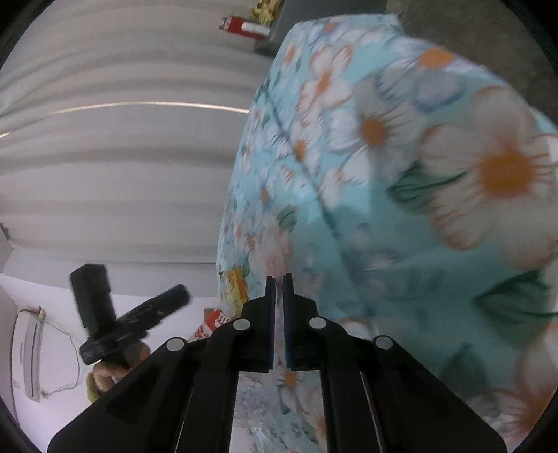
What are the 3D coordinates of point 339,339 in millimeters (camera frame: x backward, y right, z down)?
(-68, 22, 39)

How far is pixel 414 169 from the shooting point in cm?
7.7

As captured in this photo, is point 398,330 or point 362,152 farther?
point 362,152

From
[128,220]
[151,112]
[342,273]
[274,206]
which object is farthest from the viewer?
[128,220]

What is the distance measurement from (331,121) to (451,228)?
0.347 feet

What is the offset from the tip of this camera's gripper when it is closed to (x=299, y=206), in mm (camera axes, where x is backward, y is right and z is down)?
(-31, 16, -55)

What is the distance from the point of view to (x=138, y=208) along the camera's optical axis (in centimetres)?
102.9

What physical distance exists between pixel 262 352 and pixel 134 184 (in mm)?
1180

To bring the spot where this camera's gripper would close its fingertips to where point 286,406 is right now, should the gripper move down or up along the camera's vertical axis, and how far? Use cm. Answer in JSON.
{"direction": "down", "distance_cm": 13.3}

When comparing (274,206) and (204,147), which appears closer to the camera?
(274,206)

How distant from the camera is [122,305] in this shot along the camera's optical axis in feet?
3.518

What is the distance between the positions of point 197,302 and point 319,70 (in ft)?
4.566

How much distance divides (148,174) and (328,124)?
42.43 inches

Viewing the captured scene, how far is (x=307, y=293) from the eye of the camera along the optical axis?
145 millimetres

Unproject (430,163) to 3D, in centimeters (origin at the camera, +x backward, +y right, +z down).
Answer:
(-6.9, 6.3, -2.8)

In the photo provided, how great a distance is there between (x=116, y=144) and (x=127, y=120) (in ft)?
0.449

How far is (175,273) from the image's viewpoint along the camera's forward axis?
1.295 metres

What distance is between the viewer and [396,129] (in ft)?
0.274

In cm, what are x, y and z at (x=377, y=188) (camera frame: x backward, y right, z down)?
(-9.7, 5.0, -2.1)

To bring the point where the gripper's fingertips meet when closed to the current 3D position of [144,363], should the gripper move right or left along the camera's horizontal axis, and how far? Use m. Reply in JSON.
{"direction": "left", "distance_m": 0.047}

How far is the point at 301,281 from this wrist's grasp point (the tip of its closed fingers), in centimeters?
3.0

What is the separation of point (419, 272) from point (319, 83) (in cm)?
15.4

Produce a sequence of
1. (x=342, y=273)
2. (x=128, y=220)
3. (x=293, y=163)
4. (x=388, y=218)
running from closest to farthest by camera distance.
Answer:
(x=388, y=218) < (x=342, y=273) < (x=293, y=163) < (x=128, y=220)

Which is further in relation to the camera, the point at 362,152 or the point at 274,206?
the point at 274,206

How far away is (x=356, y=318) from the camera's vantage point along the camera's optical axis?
0.335ft

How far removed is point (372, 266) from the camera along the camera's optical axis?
9.9cm

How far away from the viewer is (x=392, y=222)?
0.292ft
